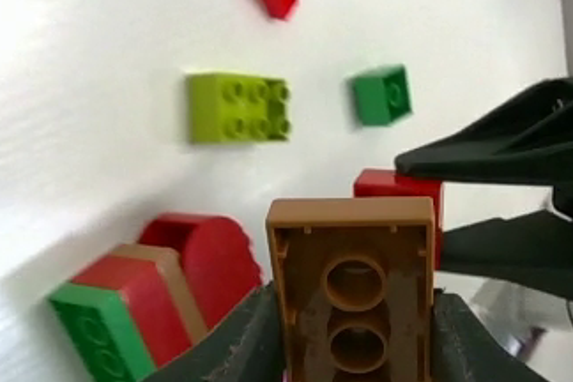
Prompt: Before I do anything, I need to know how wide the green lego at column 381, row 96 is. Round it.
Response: 0.03 m.

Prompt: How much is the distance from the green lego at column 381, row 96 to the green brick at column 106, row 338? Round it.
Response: 0.23 m.

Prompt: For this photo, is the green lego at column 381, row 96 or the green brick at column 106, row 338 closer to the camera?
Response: The green brick.

